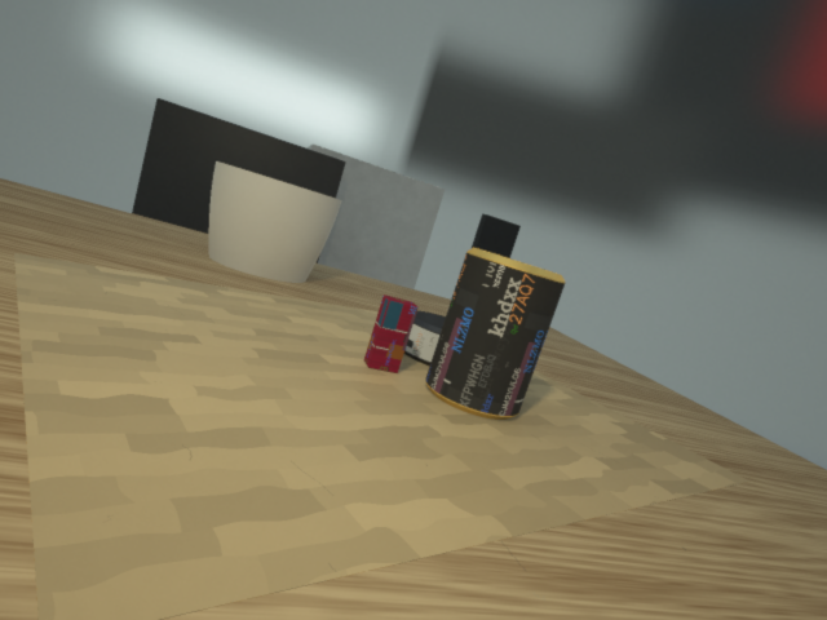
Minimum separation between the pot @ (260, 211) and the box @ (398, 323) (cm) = 25.7
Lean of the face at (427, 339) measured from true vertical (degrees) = 0
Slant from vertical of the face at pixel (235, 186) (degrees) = 5
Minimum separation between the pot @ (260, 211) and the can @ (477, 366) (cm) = 28.2
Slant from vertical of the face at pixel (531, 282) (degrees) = 0
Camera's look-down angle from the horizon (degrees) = 9
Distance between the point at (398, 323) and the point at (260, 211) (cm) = 28.9
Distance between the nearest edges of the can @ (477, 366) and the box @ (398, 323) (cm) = 2.2
